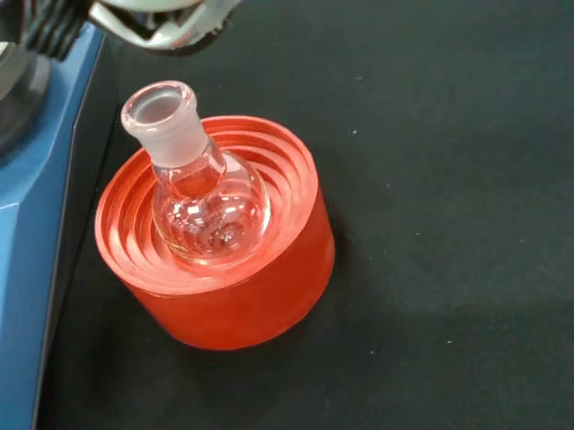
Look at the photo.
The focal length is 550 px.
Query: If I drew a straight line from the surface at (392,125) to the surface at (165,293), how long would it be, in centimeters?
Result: Around 16.0 centimeters, point to point.
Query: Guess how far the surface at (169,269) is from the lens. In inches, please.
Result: Around 8.6 inches.
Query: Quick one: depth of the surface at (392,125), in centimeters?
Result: Roughly 29.5 centimeters from the viewpoint.
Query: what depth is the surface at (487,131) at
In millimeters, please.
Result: I'd say 280 millimeters.
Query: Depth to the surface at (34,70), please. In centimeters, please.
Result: Somewhere near 25.5 centimeters.
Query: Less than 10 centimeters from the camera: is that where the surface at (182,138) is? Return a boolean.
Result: false
